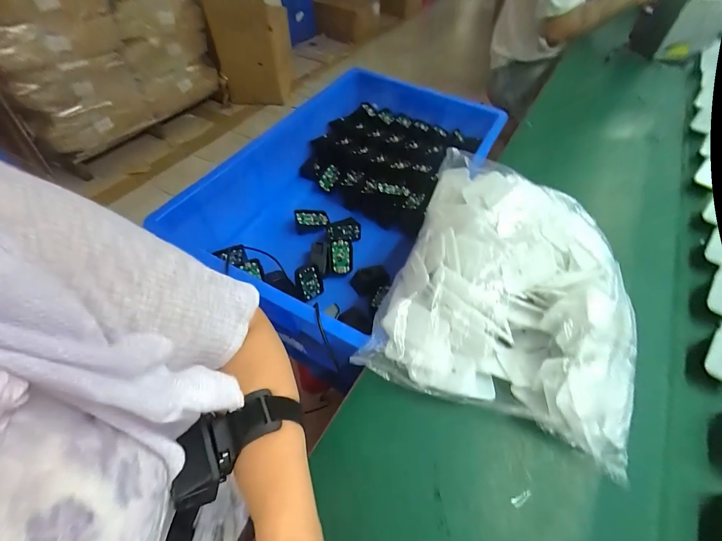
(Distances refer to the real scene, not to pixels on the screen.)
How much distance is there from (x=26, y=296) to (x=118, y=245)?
61mm

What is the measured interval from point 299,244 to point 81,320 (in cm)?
50.8

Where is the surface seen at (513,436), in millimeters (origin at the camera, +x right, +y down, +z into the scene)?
(153, 166, 325)

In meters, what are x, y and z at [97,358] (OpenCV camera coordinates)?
(-0.122, 0.041, 0.150)

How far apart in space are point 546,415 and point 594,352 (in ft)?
0.256

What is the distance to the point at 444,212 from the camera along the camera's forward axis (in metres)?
0.440

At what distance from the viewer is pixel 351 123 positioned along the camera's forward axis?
748 millimetres

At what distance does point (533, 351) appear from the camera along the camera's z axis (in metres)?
0.380

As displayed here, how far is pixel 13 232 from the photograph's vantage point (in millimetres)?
137

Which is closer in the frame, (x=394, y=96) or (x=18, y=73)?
(x=394, y=96)

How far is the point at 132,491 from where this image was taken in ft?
0.582

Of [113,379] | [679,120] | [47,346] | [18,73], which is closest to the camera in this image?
[47,346]

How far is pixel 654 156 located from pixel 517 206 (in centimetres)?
43.7

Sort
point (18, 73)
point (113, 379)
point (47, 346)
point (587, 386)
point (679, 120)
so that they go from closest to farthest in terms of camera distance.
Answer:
point (47, 346) < point (113, 379) < point (587, 386) < point (679, 120) < point (18, 73)

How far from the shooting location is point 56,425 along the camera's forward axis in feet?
0.482

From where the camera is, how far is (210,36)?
140.2cm

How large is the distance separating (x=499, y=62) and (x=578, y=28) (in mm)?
212

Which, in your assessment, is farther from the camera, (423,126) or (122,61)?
(122,61)

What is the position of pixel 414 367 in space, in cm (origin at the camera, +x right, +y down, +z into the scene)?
(5.7, 10.4, 34.7)

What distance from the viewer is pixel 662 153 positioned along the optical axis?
61.4 cm

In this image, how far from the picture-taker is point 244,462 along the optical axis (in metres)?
0.226

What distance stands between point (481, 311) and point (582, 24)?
100.9cm

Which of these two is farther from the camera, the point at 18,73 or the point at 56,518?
the point at 18,73
